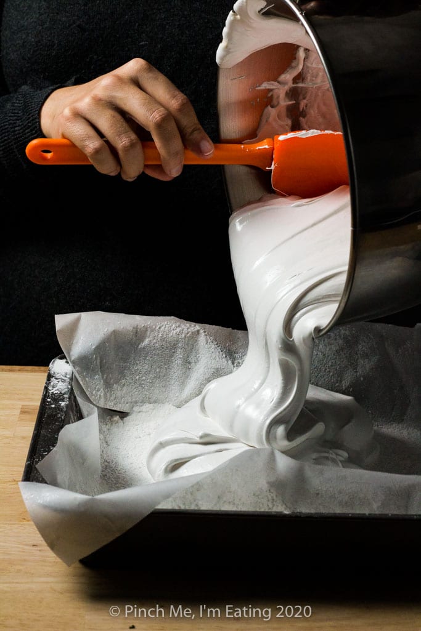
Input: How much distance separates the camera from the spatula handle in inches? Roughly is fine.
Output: 34 inches.
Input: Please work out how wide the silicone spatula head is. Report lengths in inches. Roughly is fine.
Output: 2 inches.
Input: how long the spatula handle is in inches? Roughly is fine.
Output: 8 inches.
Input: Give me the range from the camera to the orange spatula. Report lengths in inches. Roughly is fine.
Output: 34 inches.
